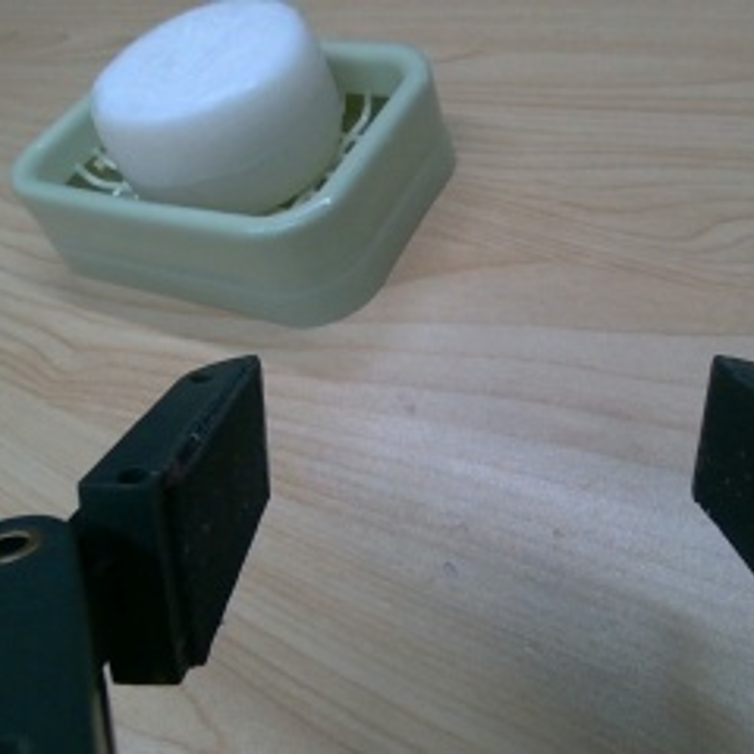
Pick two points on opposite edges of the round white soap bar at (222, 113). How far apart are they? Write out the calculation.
Actual size ~ 6.2 cm
Endpoints: (118, 166), (326, 62)
Size in the image = sqrt((326 - 118)**2 + (166 - 62)**2) = 233 px
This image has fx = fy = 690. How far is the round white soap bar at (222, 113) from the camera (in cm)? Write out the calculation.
Distance = focal length * actual size / size in the image = 690 * 6.2 / 233 = 18.4 cm
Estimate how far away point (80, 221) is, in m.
0.195
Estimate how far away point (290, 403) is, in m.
0.173
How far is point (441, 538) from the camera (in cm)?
14.3
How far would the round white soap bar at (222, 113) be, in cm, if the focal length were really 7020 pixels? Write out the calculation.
Distance = focal length * actual size / size in the image = 7020 * 6.2 / 233 = 186.8 cm
